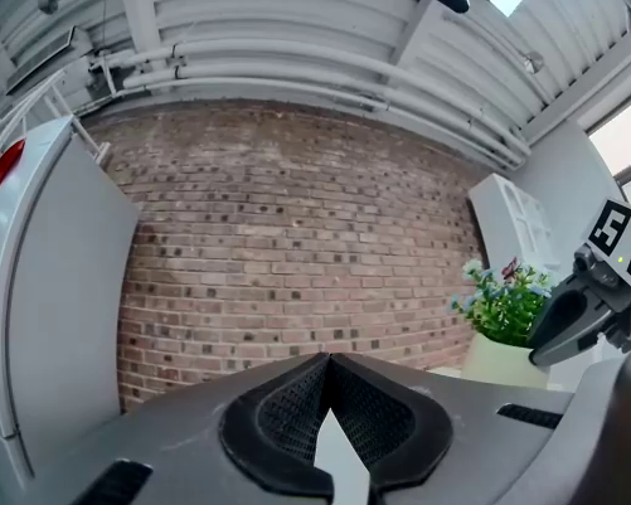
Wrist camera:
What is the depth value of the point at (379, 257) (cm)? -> around 93.0 cm
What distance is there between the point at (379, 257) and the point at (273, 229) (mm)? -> around 535 mm
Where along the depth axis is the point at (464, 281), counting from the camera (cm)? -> around 99.6 cm
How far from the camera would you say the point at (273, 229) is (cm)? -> around 87.1 cm
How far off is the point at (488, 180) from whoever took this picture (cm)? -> around 100.9 cm
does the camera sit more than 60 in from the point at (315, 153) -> no
